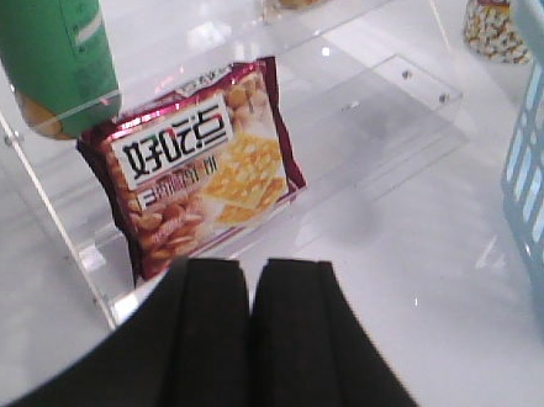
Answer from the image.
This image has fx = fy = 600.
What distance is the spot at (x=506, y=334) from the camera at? 41.6cm
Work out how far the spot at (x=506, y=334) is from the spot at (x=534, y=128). 13.8cm
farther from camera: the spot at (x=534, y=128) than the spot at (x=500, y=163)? Nope
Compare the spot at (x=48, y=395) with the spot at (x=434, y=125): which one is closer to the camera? The spot at (x=48, y=395)
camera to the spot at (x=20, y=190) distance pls 49.9cm
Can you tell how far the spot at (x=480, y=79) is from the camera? 58.7cm
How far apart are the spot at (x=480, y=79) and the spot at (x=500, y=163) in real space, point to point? 11.1cm
